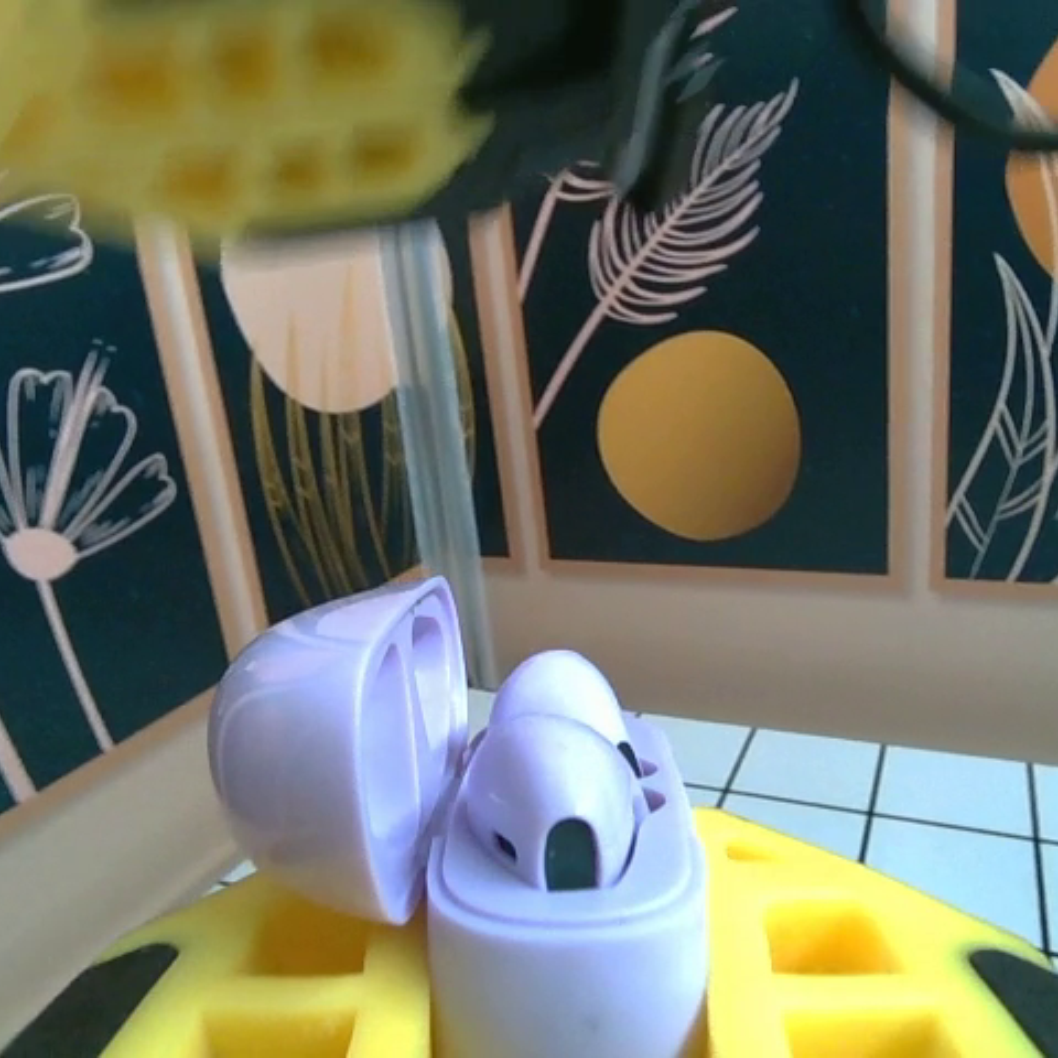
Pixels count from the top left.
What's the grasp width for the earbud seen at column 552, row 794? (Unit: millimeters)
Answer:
14 mm
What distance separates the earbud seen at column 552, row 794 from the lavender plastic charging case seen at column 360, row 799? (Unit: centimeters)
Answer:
1.4 cm
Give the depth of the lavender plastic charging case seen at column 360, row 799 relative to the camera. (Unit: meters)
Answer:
0.062 m
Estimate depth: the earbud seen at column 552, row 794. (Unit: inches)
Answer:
2.5 in
